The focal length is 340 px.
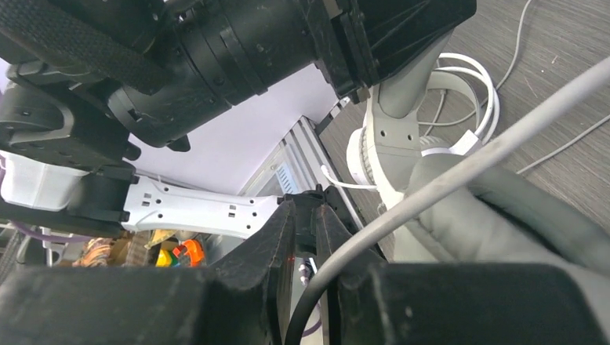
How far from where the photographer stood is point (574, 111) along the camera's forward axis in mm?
374

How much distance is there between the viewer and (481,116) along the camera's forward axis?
0.426m

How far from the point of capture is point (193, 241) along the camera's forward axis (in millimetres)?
876

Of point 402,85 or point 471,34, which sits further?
point 471,34

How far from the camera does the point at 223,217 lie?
44.3 centimetres

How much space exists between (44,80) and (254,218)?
31.5 cm

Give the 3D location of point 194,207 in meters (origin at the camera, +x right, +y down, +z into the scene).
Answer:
(-0.142, 0.045, 0.437)

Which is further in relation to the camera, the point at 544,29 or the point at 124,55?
the point at 544,29

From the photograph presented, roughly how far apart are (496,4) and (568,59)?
0.150 m

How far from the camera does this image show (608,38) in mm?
370

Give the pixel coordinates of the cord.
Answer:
[484,155]

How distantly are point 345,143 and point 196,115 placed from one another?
477 millimetres

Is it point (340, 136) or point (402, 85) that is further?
point (340, 136)

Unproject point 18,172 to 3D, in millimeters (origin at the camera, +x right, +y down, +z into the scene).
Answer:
(-260, 0, 310)

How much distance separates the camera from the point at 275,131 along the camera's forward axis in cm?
77.6

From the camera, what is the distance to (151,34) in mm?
149

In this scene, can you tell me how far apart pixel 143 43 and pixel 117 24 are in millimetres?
14

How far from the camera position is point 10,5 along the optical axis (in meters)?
0.111
